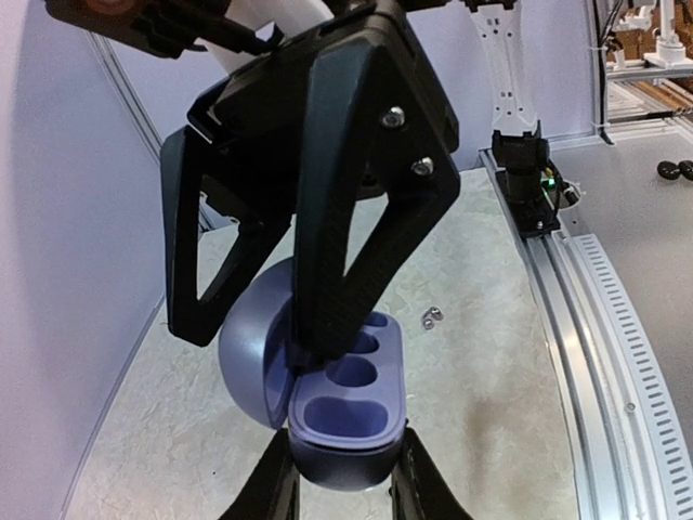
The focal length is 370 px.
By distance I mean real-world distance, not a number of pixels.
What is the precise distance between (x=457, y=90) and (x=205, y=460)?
78.6 centimetres

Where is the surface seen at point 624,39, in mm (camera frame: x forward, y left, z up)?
(797, -894, 685)

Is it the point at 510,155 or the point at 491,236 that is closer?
the point at 510,155

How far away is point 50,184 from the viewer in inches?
20.99

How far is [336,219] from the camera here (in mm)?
83

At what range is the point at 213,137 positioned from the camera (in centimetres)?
14.2

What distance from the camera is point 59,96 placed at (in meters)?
0.553

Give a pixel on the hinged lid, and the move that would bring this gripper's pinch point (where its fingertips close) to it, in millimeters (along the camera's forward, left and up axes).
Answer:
(249, 352), offset (-18, 20, 32)

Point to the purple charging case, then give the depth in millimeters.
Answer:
(344, 423), 80 millimeters

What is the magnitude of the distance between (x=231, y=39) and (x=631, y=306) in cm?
49.7

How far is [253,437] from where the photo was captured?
0.423m

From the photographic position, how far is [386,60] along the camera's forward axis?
82mm

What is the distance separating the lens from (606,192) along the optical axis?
1.722ft

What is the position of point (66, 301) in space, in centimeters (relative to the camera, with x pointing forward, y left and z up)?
(54.0, 50.5, -8.5)

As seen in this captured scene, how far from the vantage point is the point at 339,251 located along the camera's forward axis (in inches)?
3.34

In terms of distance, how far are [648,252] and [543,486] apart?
0.361 meters

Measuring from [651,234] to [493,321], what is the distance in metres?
0.301

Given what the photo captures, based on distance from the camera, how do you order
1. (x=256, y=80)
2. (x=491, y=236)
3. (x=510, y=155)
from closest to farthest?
(x=256, y=80) < (x=510, y=155) < (x=491, y=236)

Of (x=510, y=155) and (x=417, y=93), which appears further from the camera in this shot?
(x=510, y=155)
